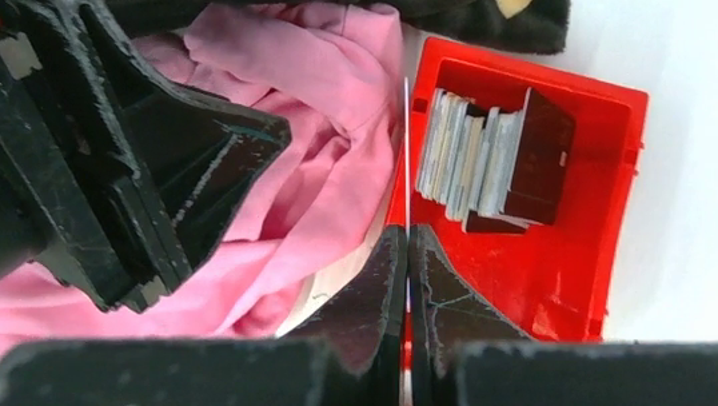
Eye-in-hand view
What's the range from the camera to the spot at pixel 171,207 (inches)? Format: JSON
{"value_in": 7.6}
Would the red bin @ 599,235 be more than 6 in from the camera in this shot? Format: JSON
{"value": true}
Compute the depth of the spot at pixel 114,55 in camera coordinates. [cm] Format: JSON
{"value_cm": 14.9}
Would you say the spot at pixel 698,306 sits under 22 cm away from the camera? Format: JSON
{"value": false}
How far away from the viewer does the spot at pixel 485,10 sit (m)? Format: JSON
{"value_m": 0.345}
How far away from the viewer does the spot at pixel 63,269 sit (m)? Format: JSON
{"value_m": 0.170}
